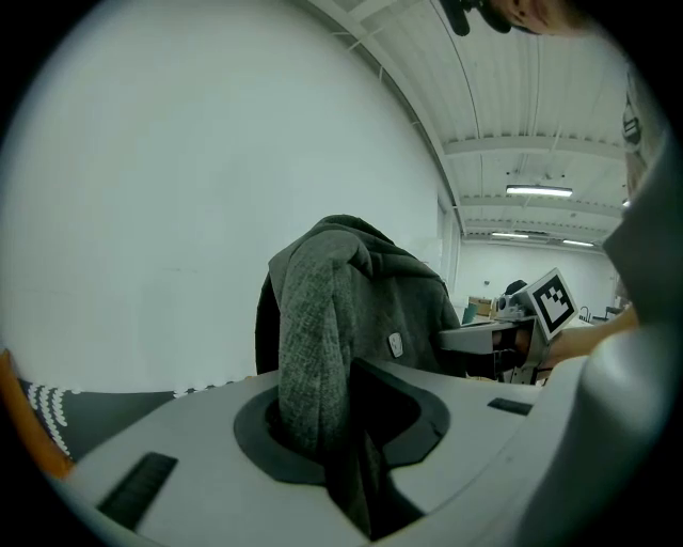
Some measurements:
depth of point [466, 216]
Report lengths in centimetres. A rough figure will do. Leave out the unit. 324
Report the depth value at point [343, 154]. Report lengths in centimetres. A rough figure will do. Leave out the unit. 69
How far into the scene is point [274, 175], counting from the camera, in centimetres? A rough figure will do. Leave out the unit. 48
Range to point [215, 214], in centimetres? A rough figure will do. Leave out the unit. 38
